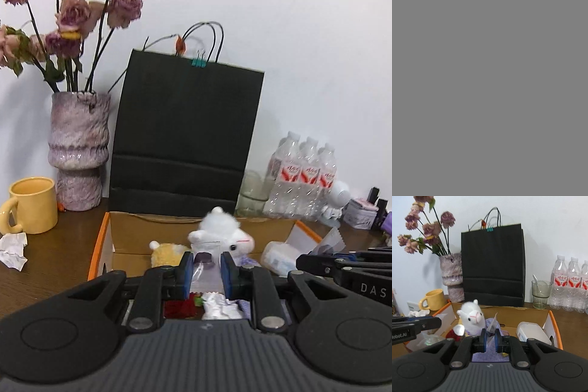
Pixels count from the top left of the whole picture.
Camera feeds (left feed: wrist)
the spot at pixel (362,193)-the spot at pixel (81,327) closer to camera: The spot at pixel (81,327).
distance from camera to the spot at pixel (141,117): 37.9 centimeters.
lens-to-spot at pixel (220,55) distance: 44.3 centimeters.
the spot at pixel (226,84) or the spot at pixel (256,185) farther away: The spot at pixel (256,185).
measured depth of the spot at pixel (103,307): 6.4 centimeters.
